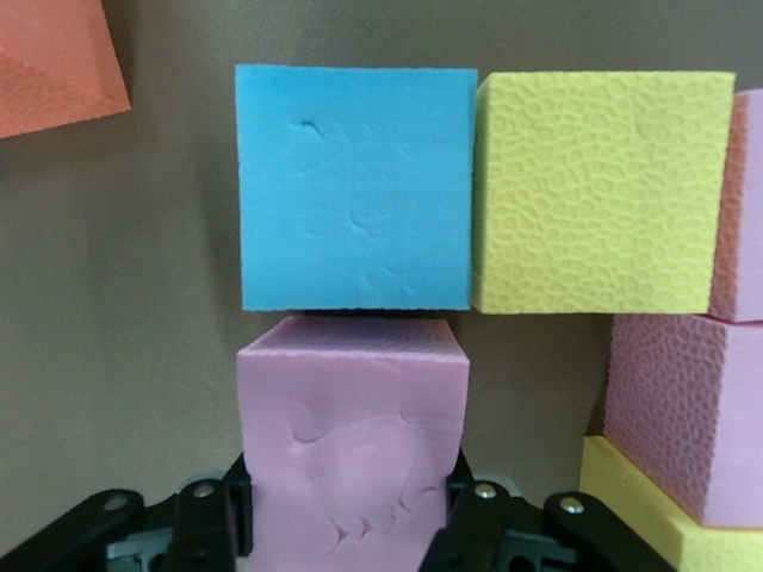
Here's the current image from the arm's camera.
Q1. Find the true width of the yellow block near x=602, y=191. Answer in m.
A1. ~0.060 m

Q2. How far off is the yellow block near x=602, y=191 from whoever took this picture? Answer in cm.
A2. ~11.2 cm

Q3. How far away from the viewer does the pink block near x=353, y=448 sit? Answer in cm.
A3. ~12.0 cm

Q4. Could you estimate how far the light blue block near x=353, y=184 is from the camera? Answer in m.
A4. ~0.112 m

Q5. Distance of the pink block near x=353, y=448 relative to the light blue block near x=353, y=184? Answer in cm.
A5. ~6.7 cm

